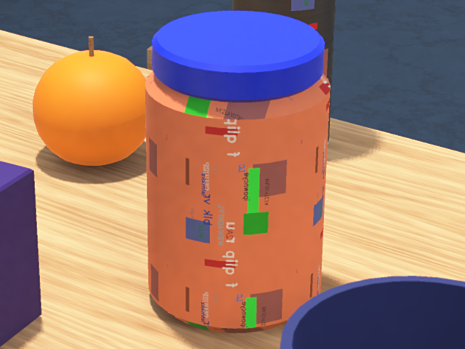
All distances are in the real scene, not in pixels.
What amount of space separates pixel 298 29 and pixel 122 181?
0.18 m

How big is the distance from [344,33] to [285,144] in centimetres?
319.1

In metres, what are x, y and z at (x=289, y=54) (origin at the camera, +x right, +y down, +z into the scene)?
(0.022, -0.046, 0.528)

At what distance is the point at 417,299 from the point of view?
0.39 meters

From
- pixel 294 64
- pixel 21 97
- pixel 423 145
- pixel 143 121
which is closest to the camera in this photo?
pixel 294 64

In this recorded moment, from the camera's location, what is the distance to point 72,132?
2.245 feet

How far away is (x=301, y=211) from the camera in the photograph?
550mm

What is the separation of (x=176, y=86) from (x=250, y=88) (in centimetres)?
3.0

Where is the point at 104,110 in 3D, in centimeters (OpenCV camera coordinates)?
(-6.4, -3.2, 68.1)

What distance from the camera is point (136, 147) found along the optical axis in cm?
70.6

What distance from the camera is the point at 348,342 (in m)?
0.39

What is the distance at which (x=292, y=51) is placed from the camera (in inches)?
20.95

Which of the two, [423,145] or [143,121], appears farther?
[423,145]

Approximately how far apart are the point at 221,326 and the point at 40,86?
19.6cm

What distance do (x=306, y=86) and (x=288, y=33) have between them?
30 mm

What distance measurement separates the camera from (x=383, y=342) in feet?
1.28

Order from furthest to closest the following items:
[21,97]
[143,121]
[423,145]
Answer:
[21,97] → [423,145] → [143,121]

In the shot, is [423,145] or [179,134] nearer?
[179,134]

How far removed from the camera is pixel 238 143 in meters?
0.53

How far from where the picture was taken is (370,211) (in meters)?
0.67

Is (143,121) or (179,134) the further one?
(143,121)

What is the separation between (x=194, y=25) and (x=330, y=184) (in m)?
0.17

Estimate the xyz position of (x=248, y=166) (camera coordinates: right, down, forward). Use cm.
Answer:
(0.6, -0.3, 53.0)
